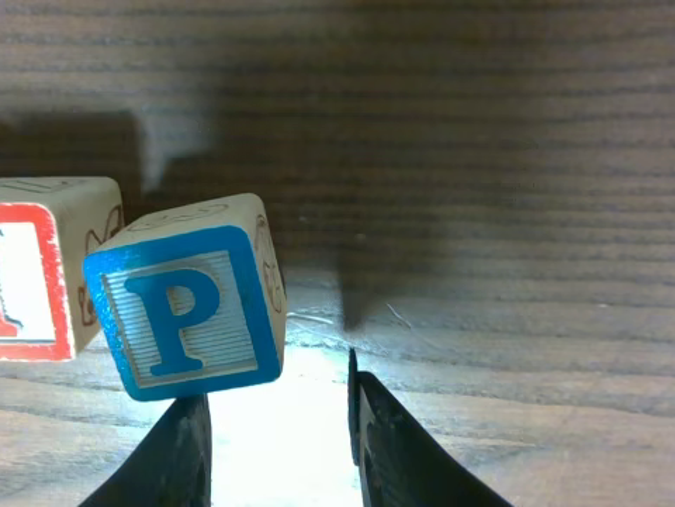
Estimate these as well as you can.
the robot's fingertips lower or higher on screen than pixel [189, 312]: lower
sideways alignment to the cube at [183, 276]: 0.6 inches to the left
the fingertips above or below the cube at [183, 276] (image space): below
